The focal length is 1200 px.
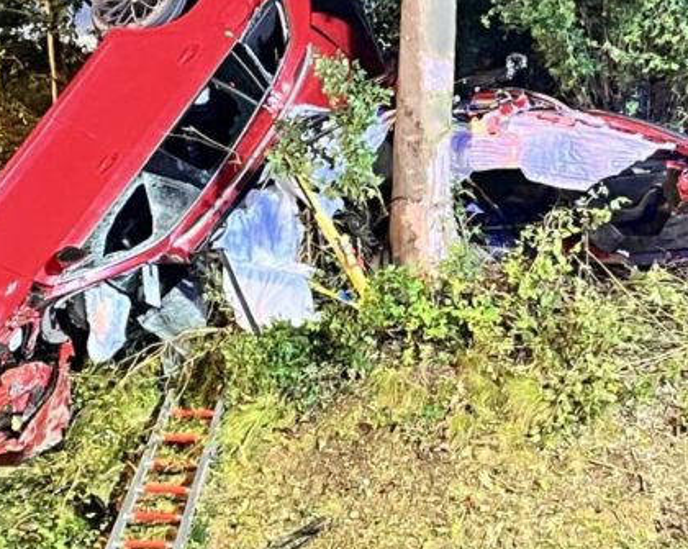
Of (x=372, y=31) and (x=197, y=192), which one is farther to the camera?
(x=372, y=31)

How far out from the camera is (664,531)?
6.87 metres

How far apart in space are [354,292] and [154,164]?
5.29 feet

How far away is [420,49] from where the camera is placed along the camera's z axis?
317 inches

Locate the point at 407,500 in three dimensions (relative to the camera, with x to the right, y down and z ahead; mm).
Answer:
(370, 1327, 7132)

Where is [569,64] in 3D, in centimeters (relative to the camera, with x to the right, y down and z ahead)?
(169, -157, 899)

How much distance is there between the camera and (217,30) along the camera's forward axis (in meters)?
8.00

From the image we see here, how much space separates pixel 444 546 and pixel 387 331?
67.1 inches

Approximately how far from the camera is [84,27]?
1062 cm

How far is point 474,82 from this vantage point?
9.15 m

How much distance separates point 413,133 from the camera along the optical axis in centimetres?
821

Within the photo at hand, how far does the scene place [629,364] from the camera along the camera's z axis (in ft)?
25.7

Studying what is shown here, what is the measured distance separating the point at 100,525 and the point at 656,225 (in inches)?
168

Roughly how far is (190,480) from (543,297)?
254 cm

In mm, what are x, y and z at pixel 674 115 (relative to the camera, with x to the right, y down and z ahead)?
(2630, -1266, 9561)

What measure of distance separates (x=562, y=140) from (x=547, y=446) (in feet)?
7.41

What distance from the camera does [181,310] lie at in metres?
8.24

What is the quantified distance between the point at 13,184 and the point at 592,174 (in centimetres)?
392

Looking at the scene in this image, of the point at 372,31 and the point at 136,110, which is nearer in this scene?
the point at 136,110

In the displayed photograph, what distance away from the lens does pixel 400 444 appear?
24.5ft

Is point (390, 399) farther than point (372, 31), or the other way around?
point (372, 31)
